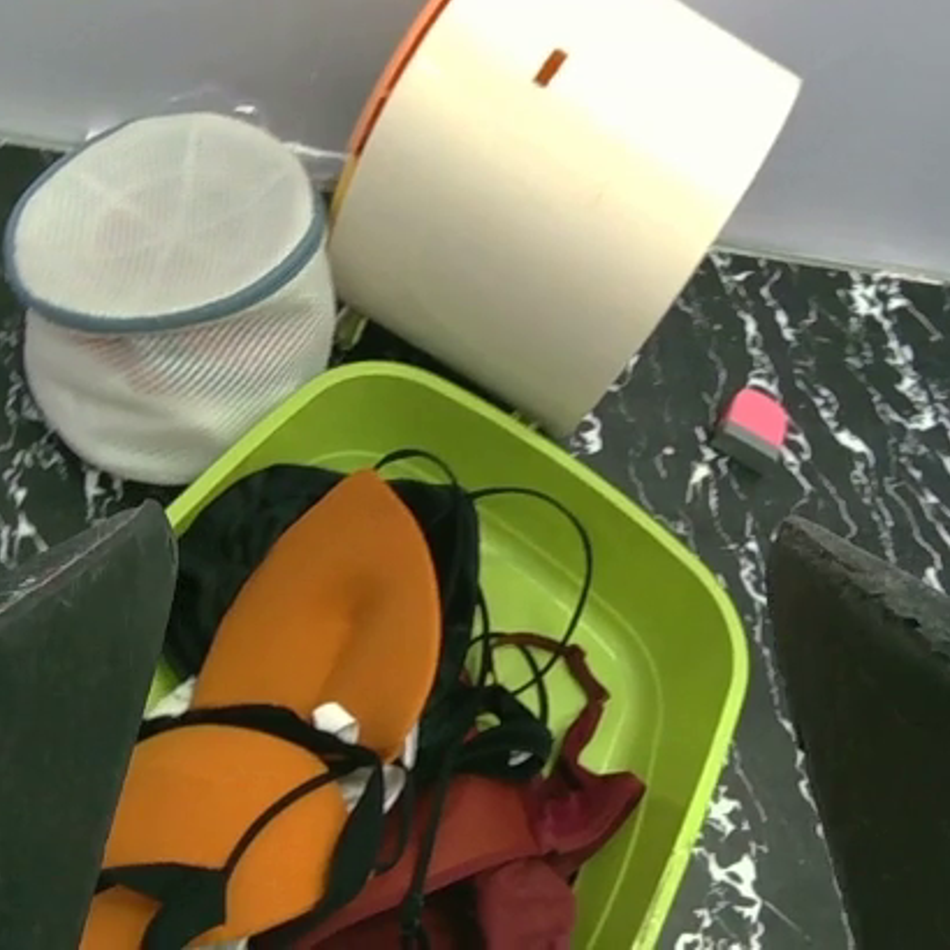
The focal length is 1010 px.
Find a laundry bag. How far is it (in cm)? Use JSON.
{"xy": [165, 232], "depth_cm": 49.8}
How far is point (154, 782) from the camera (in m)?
0.385
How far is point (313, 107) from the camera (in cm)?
68.5
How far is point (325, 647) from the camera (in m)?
0.460
